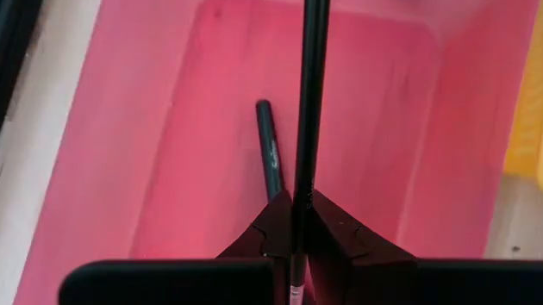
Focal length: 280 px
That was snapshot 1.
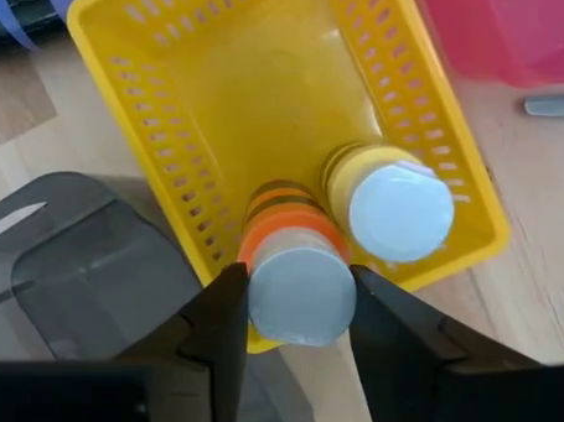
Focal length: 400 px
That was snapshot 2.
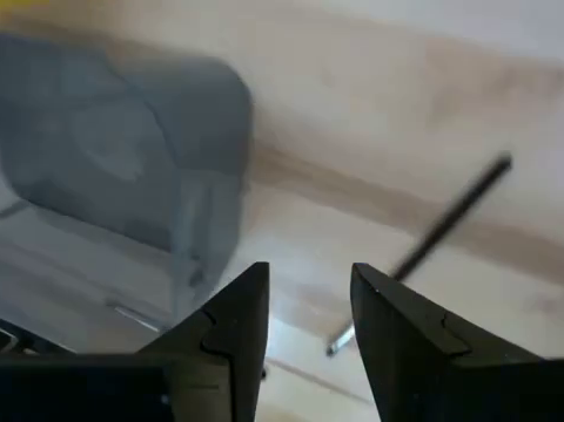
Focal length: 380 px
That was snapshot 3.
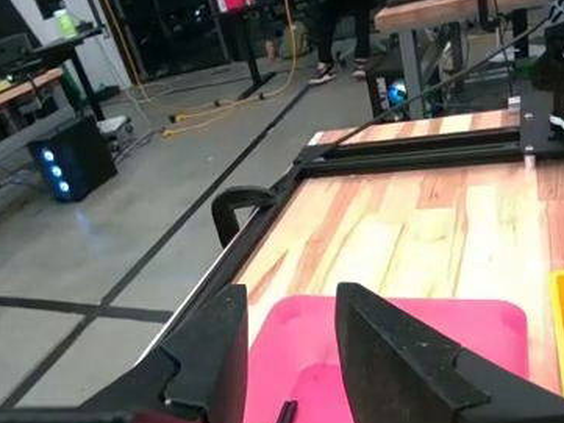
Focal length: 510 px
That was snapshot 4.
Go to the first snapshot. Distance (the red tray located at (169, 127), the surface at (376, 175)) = 143 millimetres.
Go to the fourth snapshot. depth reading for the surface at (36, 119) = 3703 millimetres.
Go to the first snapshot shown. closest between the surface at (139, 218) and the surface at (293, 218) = The surface at (293, 218).
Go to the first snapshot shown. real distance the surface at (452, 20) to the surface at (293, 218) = 175 millimetres.
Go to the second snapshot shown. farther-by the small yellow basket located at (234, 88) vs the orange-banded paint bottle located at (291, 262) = 105 millimetres.
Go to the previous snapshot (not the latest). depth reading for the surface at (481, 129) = 158 millimetres.
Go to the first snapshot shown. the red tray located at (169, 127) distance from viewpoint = 197 millimetres.
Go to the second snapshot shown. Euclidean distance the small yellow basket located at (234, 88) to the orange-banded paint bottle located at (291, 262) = 131 millimetres.
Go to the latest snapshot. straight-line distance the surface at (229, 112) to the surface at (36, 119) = 1620 millimetres.
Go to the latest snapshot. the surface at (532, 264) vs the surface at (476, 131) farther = The surface at (476, 131).
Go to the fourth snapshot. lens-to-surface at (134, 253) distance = 2670 millimetres.
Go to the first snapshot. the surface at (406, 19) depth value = 179 millimetres.
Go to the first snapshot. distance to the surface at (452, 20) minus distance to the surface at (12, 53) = -40 millimetres.
